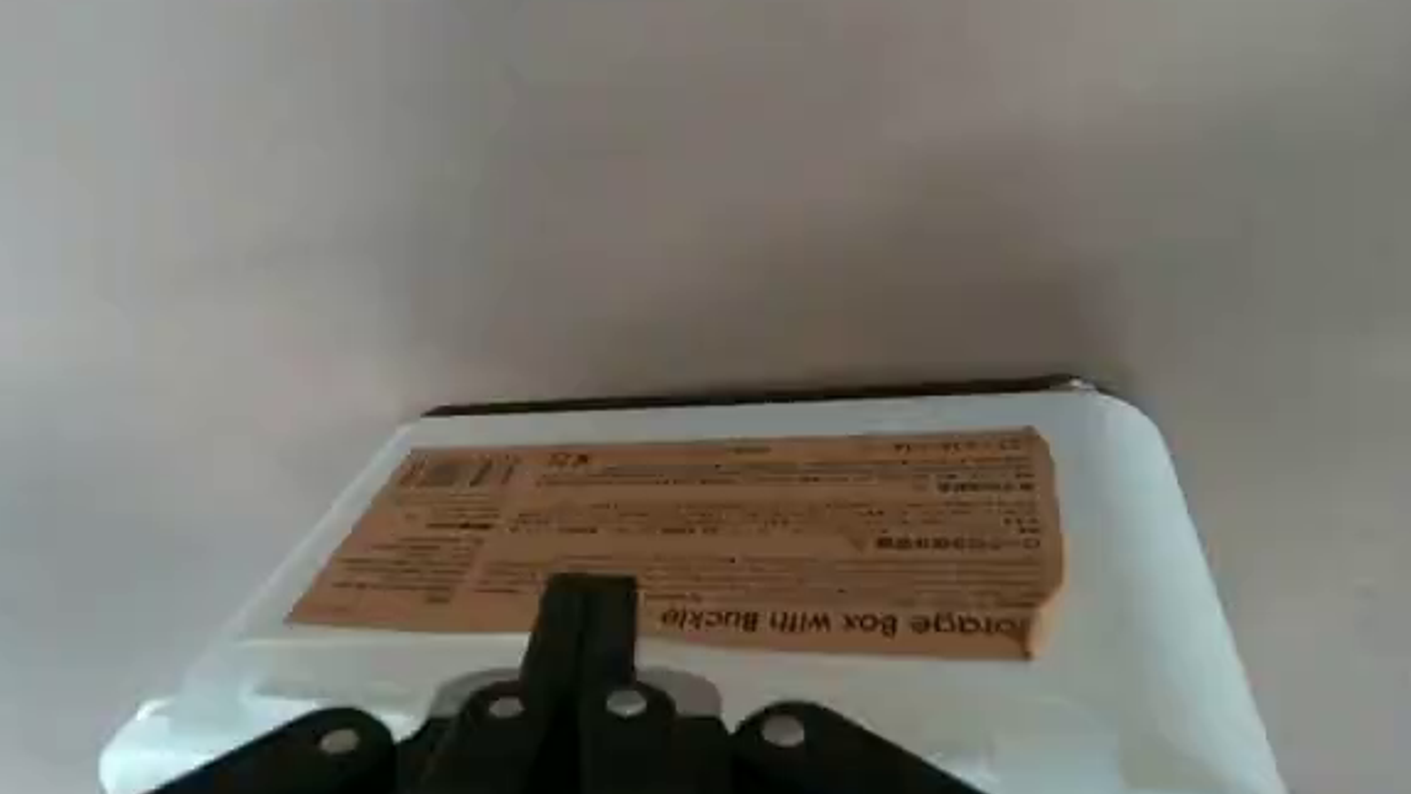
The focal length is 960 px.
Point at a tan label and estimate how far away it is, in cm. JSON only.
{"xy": [861, 546], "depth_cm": 18.1}
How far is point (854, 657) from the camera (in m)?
0.16
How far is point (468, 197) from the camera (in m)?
0.23
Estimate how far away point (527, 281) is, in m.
0.24
